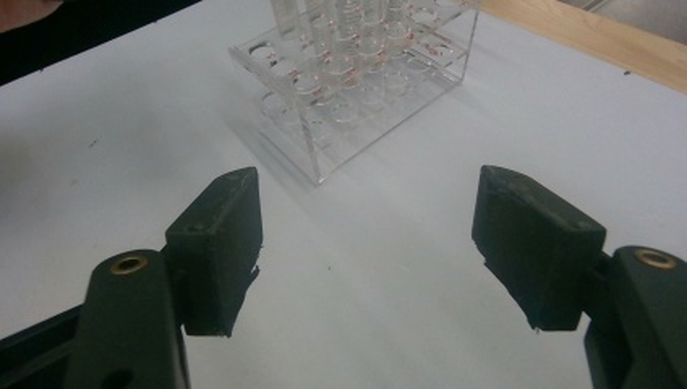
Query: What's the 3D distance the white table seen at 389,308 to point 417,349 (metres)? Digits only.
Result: 0.025
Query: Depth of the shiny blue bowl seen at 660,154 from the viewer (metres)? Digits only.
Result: Not in frame.
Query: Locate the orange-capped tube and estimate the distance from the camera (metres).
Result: Not visible.
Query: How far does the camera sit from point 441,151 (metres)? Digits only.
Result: 0.252
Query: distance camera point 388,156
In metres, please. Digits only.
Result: 0.254
